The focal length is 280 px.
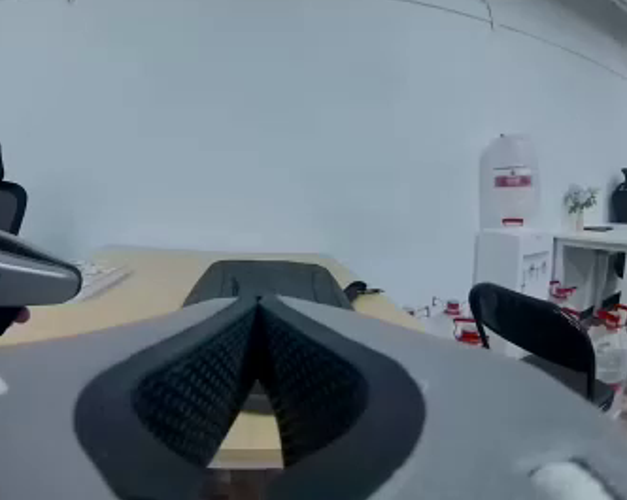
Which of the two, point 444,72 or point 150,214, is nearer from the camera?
point 150,214

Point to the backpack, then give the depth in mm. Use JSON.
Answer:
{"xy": [257, 285], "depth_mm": 659}

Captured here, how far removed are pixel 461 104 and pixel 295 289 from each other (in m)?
1.330

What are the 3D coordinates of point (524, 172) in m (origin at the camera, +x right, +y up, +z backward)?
(1.006, 0.296, -1.209)

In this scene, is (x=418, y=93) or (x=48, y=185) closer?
(x=48, y=185)

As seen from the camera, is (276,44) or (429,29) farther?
(429,29)

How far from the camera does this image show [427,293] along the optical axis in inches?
58.45

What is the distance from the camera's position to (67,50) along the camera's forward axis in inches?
30.59

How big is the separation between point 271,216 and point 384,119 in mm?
685

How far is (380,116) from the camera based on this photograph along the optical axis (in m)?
1.217

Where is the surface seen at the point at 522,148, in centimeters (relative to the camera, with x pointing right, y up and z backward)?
(102.1, 41.4, -120.3)

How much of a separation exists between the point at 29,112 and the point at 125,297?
1.119m

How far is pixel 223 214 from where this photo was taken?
45.15 inches

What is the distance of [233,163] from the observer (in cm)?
110.5

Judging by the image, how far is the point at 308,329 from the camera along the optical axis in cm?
9.4

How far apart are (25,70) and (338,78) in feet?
5.097

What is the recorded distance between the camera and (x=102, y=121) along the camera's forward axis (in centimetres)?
92.0

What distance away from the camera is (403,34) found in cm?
115.8
